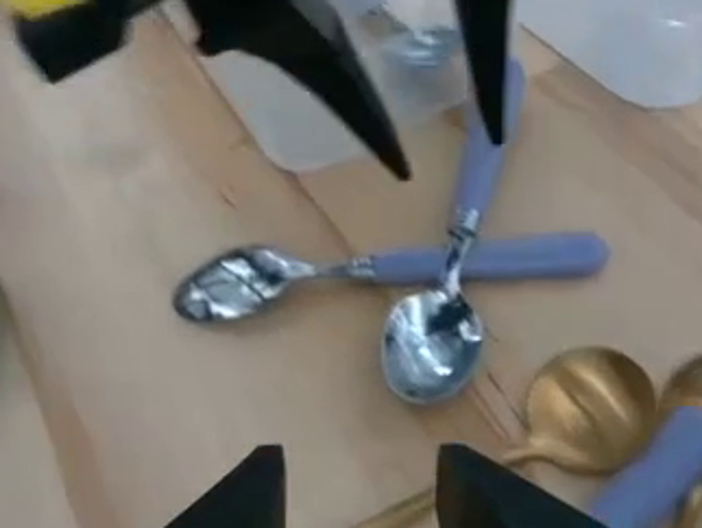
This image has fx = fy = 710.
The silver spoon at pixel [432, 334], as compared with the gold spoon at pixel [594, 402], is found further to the left in the image.
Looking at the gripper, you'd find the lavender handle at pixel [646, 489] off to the right in this shot.
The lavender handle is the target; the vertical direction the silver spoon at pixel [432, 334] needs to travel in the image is down.
